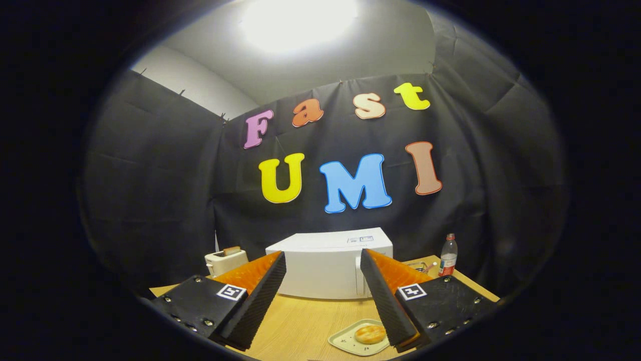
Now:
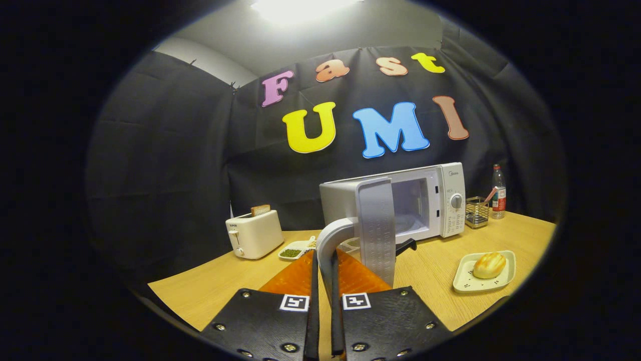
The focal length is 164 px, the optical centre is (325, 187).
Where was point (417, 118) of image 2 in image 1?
[383, 173]
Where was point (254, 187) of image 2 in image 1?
[235, 224]
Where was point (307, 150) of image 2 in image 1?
[277, 200]
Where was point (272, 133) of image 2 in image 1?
[250, 179]
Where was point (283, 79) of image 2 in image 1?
[264, 120]
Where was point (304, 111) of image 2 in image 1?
[277, 161]
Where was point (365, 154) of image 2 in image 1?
[327, 209]
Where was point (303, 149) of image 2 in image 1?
[274, 199]
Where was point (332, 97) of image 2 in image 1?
[304, 145]
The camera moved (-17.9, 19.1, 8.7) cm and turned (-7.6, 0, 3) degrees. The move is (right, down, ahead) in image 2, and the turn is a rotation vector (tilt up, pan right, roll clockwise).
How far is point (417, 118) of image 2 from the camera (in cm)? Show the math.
Match in image 1: (383, 173)
Lens distortion: too large to triangulate
Depth by eye ≈ 65.2 cm
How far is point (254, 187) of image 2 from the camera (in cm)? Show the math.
Match in image 1: (235, 224)
Lens distortion: too large to triangulate
Depth by eye ≈ 90.3 cm
